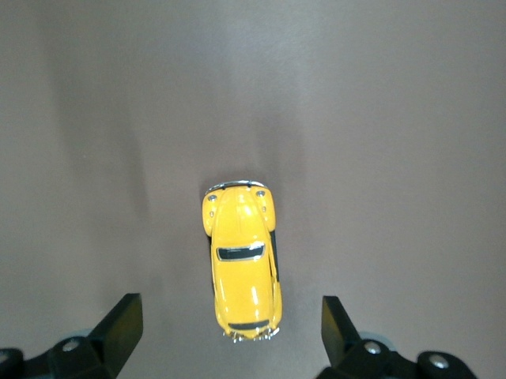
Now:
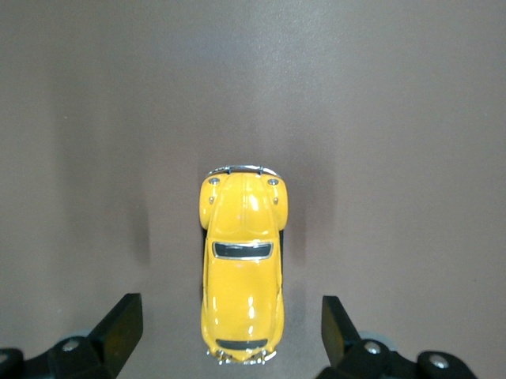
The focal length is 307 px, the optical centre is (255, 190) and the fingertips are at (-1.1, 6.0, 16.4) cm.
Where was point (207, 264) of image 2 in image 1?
[214, 266]
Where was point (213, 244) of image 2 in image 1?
[217, 250]
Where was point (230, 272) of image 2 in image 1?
[233, 271]
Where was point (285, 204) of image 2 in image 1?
[272, 210]
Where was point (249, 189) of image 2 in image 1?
[241, 201]
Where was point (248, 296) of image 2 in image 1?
[251, 288]
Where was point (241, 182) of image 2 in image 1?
[234, 196]
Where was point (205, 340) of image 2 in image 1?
[220, 324]
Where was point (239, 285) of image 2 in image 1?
[242, 280]
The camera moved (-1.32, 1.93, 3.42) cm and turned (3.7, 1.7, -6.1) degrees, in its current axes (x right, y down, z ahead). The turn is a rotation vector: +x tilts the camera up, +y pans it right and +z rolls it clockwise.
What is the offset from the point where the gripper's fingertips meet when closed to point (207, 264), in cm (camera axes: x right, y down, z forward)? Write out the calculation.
In image 1: (214, 266)
Lens distortion: small
Without the rotation = (214, 266) rotated by (-3.7, -1.7, 6.1) degrees = (195, 282)
Disparity in y = 282 - 264 = 18 px
Pixels from centre = 282 - 190 = 92 px
Depth = (focal length × move down - pixels from centre × move ahead) / disparity = (307 × 1.93 - 92 × 3.42) / 18 = (592.51 - 314.64) / 18 = 277.87 / 18 = 15.4 cm
Right of the camera = (x - centre x) × depth / focal length = (207 - 255) × 15.4 / 307 = -2.4 cm
Down from the camera = (y - centre y) × depth / focal length = (264 - 190) × 15.4 / 307 = 3.7 cm
From the fingertips = (right, down, depth) - fingertips = (-2.4, 3.7, 15.4) - (-1.1, 6.0, 16.4) = (-1.3, -2.3, -1.0) cm
Would the fingertips close on that exact spot? no
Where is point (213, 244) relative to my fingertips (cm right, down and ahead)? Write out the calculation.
In image 1: (217, 250)
Lens distortion: small
Without the rotation = (217, 250) rotated by (-3.7, -1.7, 6.1) degrees = (200, 266)
Disparity in y = 266 - 244 = 22 px
Pixels from centre = 266 - 190 = 76 px
Depth = (focal length × move down - pixels from centre × move ahead) / disparity = (307 × 1.93 - 76 × 3.42) / 22 = (592.51 - 259.92) / 22 = 332.59 / 22 = 15.1 cm
Right of the camera = (x - centre x) × depth / focal length = (213 - 255) × 15.1 / 307 = -2.1 cm
Down from the camera = (y - centre y) × depth / focal length = (244 - 190) × 15.1 / 307 = 2.7 cm
From the fingertips = (right, down, depth) - fingertips = (-2.1, 2.7, 15.1) - (-1.1, 6.0, 16.4) = (-1.0, -3.3, -1.3) cm
Would the fingertips close on that exact spot? no
